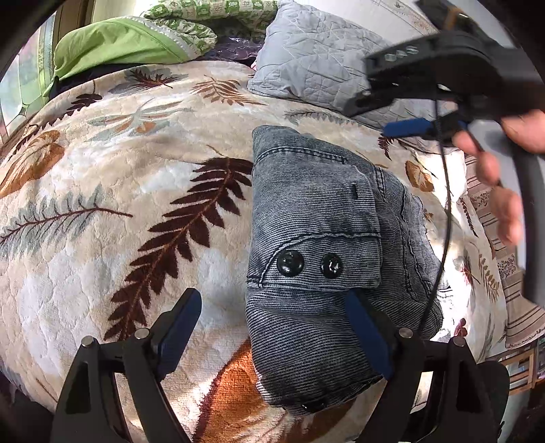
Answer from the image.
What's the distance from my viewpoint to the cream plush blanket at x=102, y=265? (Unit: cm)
~11.3 cm
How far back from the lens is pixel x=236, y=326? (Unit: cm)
~12.6 cm
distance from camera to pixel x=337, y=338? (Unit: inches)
~3.4 in
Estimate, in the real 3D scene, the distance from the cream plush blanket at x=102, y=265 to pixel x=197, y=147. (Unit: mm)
~161 mm
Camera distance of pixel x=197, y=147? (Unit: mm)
~212 mm
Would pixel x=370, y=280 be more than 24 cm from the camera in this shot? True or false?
false
